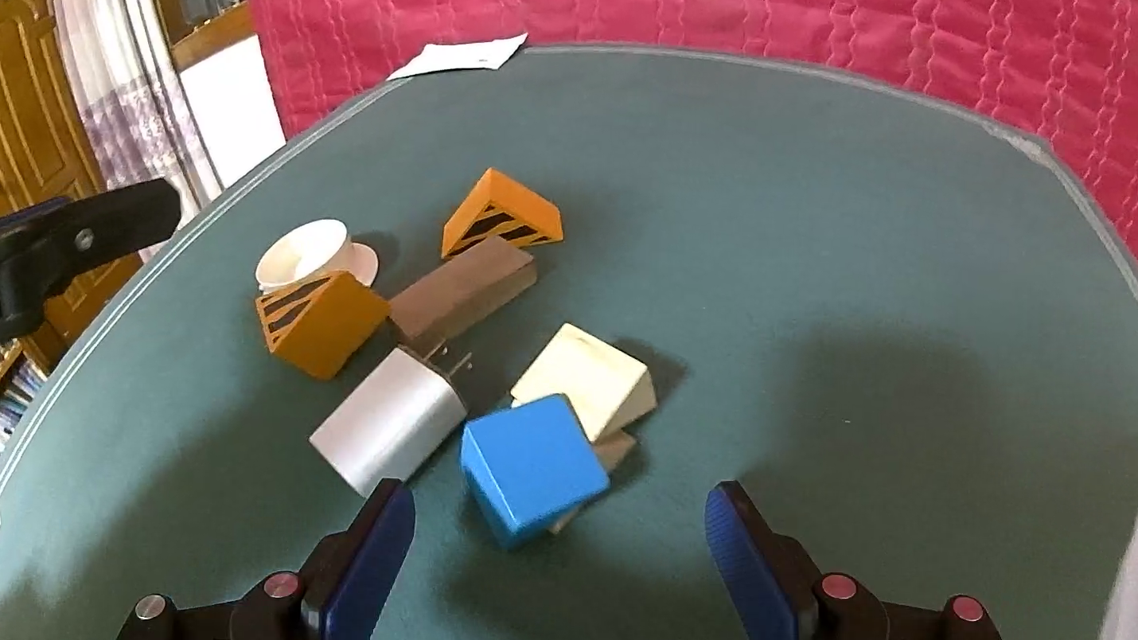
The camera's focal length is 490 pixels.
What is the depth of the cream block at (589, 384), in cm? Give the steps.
True size ≈ 2.2 cm
Endpoints: (575, 413), (610, 345)
Apparent size = √((610 - 575)² + (413 - 345)²) = 76 px
Depth = focal length · true size / apparent size = 490 · 2.2 / 76 = 14.2 cm
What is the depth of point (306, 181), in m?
0.318
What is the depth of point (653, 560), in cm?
12.1
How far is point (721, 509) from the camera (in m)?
0.101
